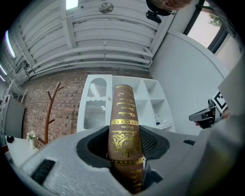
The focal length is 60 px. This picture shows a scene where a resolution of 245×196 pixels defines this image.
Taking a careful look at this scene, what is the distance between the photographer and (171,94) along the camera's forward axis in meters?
0.847

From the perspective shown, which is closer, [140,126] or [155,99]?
[140,126]

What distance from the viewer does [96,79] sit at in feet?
1.999

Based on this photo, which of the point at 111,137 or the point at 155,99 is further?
the point at 155,99

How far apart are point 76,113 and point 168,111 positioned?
1.239 m

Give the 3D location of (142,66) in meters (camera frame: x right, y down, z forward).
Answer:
(0.488, -0.758, 1.251)

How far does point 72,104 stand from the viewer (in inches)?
28.29

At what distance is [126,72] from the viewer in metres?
1.244

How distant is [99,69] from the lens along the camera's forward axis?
1.155 m

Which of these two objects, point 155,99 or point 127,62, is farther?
point 127,62

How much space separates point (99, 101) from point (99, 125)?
0.211 metres

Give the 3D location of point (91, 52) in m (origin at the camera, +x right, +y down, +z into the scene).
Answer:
(-0.743, -1.080, 1.056)

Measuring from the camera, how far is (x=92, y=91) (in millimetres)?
533

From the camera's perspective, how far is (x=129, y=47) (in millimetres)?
1175

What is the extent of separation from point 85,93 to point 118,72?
0.906 m

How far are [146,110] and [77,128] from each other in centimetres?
70.5

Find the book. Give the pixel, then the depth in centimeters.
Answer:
(123, 126), 6.9 centimeters

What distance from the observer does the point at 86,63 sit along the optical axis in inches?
40.06
